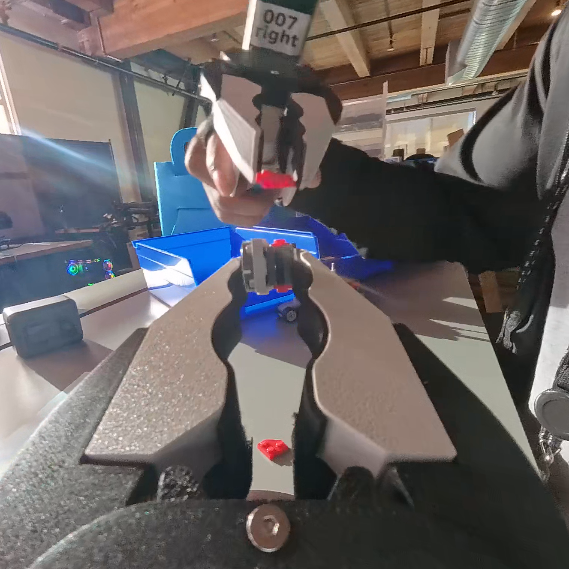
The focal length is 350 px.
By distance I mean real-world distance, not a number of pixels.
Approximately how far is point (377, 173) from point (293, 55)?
12.7 cm

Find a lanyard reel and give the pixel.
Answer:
[564,415]

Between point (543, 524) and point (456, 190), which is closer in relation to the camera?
point (543, 524)

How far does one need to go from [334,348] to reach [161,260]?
0.486 meters

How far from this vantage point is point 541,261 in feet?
0.852

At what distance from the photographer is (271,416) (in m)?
0.281

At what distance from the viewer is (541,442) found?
24.0 centimetres

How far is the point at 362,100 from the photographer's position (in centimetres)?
186.2

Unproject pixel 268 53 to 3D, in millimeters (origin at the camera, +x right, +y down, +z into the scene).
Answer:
(-14, -174, 266)

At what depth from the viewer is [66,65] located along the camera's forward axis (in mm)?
4240

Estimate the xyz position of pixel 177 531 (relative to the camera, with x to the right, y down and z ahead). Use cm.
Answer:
(-1.6, 3.6, 4.8)

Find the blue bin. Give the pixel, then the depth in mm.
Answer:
(185, 261), 431 mm

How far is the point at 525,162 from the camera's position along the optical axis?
31.3 cm

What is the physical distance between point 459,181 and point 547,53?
0.111m

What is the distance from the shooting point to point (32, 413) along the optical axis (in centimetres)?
29.9

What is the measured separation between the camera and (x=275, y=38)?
0.262m

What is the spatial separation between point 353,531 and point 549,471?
245 mm

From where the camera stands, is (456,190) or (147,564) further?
(456,190)
